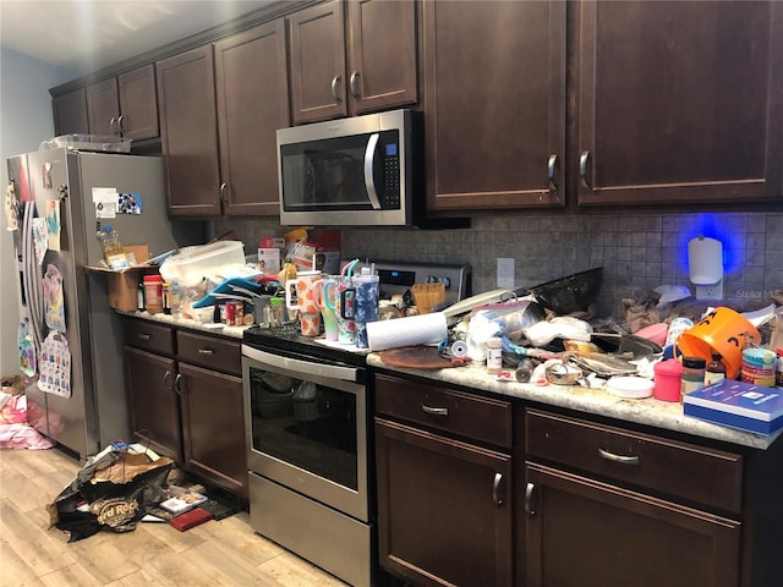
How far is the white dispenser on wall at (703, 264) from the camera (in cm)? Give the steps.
Opposite edges: (704, 236), (705, 300)
True span ~ 19.2 cm
Span in the image = sqrt((705 - 704)**2 + (300 - 236)**2) = 64 px
Focal length ~ 650 px
Depth = focal length * true span / span in the image = 650 * 19.2 / 64 = 195.0 cm
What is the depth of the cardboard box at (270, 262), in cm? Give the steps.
Opposite edges: (269, 247), (269, 274)
True span ~ 13.0 cm
Span in the image = 274 - 247 = 27 px
Depth = focal length * true span / span in the image = 650 * 13.0 / 27 = 313.0 cm
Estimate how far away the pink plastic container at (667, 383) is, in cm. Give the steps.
Opposite edges: (669, 358), (668, 402)
True span ~ 10.3 cm
Span in the image = sqrt((669 - 668)**2 + (402 - 358)**2) = 44 px
Depth = focal length * true span / span in the image = 650 * 10.3 / 44 = 152.2 cm
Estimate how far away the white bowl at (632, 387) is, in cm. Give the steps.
Opposite edges: (605, 386), (653, 389)
True span ~ 11.6 cm
Span in the image = sqrt((653 - 605)**2 + (389 - 386)**2) = 48 px
Depth = focal length * true span / span in the image = 650 * 11.6 / 48 = 157.1 cm
